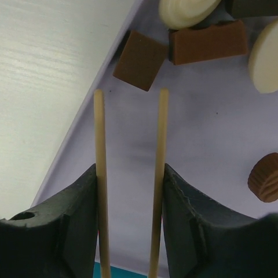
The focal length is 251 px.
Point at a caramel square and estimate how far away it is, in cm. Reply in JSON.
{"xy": [140, 60], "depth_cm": 12.4}
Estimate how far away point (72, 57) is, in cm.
13.5
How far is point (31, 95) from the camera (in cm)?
14.5
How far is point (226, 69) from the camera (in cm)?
14.3
